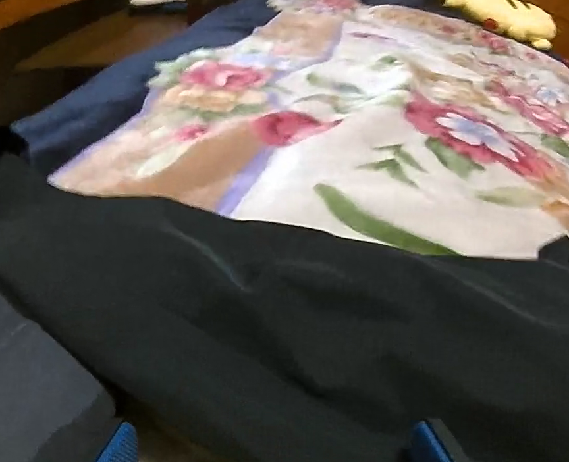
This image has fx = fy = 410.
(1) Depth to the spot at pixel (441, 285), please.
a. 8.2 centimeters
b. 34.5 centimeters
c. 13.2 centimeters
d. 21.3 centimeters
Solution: c. 13.2 centimeters
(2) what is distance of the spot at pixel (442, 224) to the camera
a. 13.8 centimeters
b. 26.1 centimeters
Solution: b. 26.1 centimeters
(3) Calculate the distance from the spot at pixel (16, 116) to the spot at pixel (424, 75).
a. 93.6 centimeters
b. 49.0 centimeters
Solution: a. 93.6 centimeters
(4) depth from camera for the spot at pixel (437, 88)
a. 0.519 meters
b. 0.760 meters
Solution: a. 0.519 meters
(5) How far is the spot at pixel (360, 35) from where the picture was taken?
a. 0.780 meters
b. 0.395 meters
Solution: a. 0.780 meters
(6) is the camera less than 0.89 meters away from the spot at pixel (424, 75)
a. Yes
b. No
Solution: a. Yes
